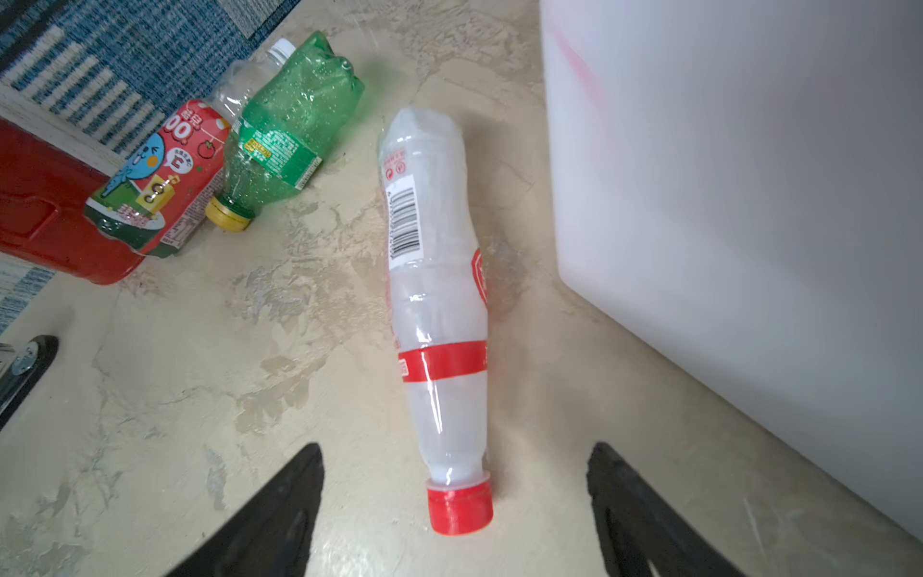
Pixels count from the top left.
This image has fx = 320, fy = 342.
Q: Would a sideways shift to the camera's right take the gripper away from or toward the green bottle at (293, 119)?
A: away from
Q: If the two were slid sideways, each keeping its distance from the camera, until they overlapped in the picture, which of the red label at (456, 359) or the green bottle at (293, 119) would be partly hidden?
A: the green bottle
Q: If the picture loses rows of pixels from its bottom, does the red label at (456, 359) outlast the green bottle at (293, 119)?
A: no
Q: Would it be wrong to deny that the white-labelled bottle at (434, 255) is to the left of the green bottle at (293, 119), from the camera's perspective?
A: no
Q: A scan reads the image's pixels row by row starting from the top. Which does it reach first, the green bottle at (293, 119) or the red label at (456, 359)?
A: the green bottle
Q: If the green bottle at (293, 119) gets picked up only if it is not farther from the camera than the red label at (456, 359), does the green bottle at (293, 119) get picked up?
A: no
